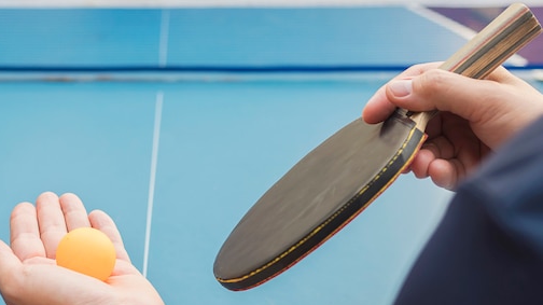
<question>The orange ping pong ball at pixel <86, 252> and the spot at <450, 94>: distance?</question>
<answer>0.265 m</answer>
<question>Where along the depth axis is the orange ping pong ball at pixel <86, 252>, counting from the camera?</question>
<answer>0.711 m</answer>
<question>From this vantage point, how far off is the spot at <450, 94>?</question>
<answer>0.690 m</answer>
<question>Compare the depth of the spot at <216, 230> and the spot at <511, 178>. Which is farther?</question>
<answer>the spot at <216, 230></answer>
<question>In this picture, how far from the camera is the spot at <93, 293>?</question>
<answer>0.643 m</answer>
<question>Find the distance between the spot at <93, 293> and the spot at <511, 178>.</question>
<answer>0.313 m</answer>
